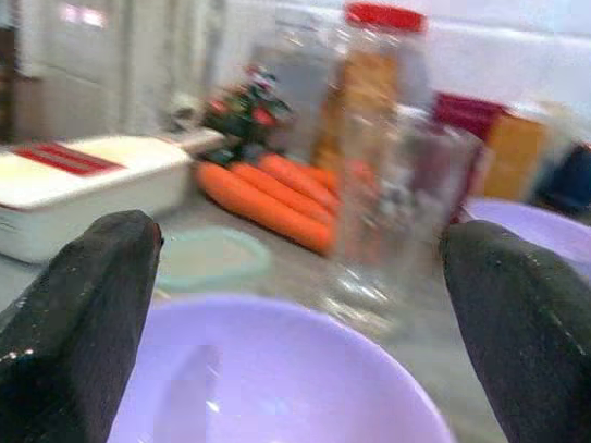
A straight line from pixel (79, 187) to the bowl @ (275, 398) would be 21.6 cm long.
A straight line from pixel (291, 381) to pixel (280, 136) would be 44.7 cm long.
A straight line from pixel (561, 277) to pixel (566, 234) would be 41.9 cm long.
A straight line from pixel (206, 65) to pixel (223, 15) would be 9.2 cm long.
